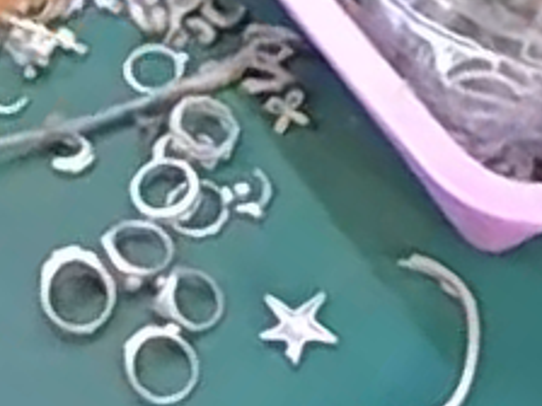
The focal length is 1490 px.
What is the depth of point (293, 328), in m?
0.488
